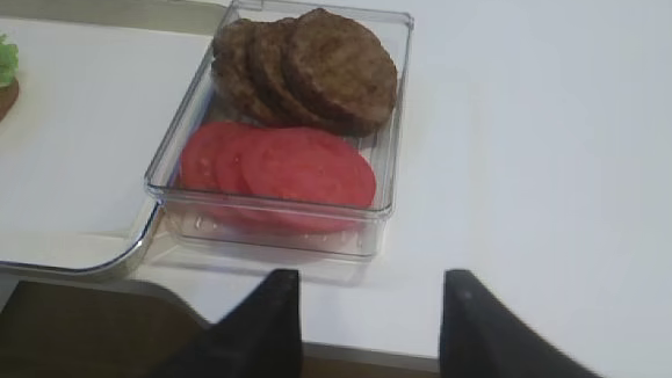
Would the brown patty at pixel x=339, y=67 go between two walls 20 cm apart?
Yes
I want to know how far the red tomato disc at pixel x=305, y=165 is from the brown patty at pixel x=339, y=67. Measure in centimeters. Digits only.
7.7
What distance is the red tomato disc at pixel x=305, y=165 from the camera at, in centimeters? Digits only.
33.4
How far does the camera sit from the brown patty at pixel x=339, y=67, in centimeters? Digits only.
37.0
